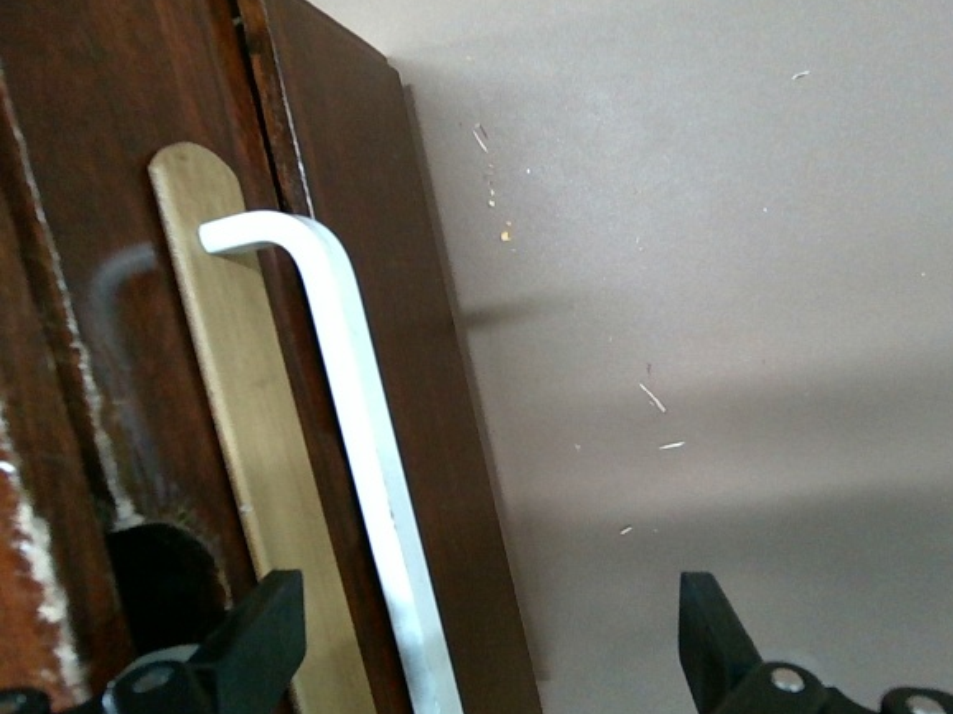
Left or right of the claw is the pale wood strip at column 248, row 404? Left
